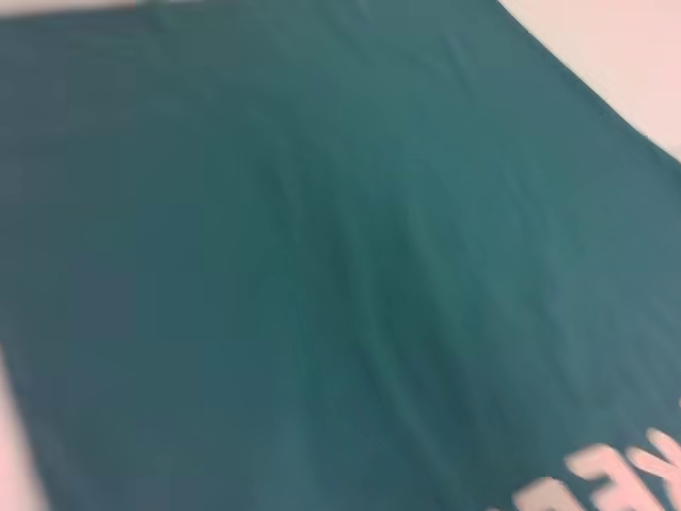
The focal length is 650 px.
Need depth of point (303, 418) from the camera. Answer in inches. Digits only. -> 12.8
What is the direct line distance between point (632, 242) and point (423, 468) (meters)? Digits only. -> 0.246
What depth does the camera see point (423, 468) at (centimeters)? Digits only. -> 32.1
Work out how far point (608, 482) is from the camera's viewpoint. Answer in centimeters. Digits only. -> 33.7
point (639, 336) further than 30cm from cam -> Yes
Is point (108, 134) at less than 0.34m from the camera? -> No
